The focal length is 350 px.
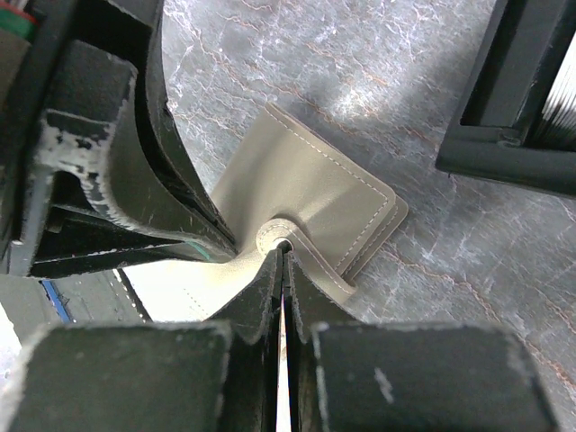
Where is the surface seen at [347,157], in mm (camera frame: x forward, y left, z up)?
(157, -27, 26)

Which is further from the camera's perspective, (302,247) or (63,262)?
(302,247)

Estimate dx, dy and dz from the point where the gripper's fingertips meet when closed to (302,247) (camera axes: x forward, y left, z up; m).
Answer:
(0.012, -0.010, 0.004)

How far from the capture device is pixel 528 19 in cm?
10.3

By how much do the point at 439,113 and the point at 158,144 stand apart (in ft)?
0.367

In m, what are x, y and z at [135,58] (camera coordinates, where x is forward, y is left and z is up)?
(0.072, 0.031, 0.033)

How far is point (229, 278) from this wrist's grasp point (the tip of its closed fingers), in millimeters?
45

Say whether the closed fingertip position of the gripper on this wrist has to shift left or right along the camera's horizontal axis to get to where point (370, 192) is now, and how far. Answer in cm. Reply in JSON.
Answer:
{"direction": "right", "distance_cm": 3.8}

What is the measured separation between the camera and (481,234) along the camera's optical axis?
142 millimetres

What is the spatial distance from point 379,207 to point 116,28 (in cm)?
11.3

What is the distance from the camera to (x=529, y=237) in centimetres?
13.5

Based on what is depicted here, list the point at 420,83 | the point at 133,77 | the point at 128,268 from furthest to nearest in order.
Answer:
the point at 128,268 → the point at 420,83 → the point at 133,77

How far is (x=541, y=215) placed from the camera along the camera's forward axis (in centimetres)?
13.4

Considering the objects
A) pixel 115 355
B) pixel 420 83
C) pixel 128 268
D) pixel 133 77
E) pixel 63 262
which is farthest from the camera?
pixel 128 268

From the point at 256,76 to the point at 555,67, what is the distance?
0.124 meters

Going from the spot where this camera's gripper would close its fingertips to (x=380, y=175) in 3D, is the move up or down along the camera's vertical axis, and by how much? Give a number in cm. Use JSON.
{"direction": "up", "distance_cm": 3.6}

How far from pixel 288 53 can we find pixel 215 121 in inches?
2.01

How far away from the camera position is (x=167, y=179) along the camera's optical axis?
11.3 cm

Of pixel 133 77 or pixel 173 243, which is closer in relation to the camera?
pixel 133 77

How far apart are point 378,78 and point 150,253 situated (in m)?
0.123

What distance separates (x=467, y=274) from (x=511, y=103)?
0.072 m

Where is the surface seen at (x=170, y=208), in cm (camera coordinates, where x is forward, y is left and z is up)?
(10.9, 3.6, 0.3)

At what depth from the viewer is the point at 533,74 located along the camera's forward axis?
96 millimetres

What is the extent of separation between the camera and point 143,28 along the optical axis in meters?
0.068

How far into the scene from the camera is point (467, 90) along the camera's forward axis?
0.111 m

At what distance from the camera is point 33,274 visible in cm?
12.1

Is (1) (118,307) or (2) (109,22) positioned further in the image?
(1) (118,307)
